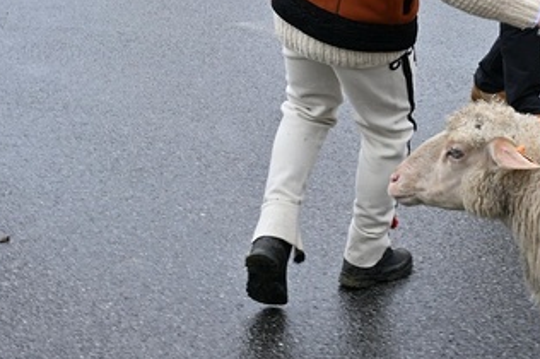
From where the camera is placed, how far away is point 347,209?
5385mm

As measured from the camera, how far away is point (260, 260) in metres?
4.19

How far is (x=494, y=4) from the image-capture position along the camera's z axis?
3.62 meters

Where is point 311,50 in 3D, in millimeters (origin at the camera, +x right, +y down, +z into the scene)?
(140, -431, 4076)

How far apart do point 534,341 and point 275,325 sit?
2.93 feet

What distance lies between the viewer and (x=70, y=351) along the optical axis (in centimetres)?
407

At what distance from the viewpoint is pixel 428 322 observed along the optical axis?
4321 millimetres

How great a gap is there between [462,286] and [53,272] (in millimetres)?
1536

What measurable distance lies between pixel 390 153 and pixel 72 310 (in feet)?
4.08

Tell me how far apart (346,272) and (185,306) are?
2.01 ft

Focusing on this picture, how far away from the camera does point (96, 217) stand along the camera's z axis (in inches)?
207

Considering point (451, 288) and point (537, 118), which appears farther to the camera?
point (451, 288)

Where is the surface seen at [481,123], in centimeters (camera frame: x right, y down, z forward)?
(60, -16, 346)

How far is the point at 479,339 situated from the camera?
420 centimetres

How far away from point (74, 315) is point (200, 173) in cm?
161

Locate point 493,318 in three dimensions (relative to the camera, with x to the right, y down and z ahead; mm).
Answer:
(797, 499, 4352)

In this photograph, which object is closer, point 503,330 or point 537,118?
point 537,118

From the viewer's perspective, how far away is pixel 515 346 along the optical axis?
4.15m

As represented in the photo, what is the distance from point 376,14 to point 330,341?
1.11 meters

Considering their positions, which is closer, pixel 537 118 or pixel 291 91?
pixel 537 118

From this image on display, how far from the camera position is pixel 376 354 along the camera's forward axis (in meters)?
4.09
